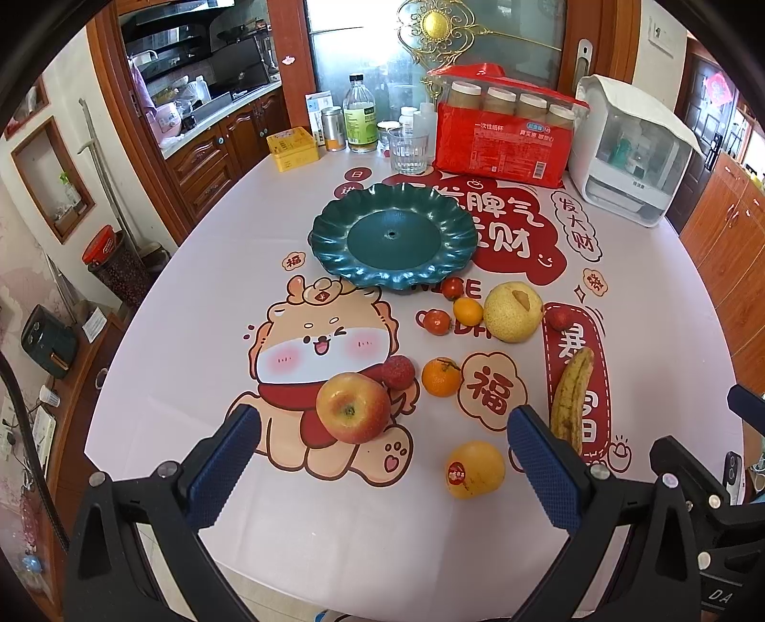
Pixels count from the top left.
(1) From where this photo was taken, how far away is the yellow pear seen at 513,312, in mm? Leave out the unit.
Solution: 281
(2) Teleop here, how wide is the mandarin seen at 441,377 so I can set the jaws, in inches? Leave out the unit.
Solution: 1.6
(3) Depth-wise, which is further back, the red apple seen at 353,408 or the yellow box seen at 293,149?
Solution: yellow box
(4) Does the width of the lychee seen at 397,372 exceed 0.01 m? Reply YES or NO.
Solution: YES.
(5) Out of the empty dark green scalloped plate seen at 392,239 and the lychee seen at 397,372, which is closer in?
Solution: lychee
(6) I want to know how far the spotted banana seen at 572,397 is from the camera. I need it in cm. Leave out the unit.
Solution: 24.7
